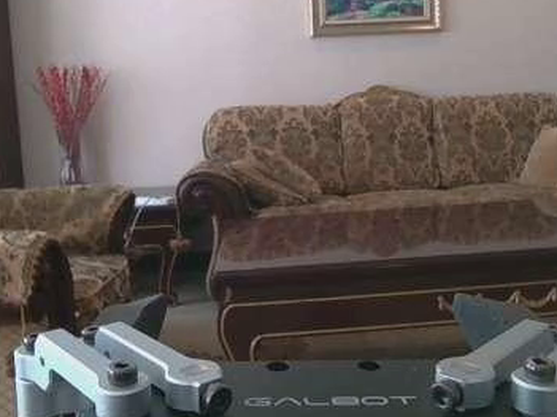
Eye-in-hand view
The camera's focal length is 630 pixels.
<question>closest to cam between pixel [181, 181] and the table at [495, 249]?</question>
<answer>The table at [495, 249]</answer>
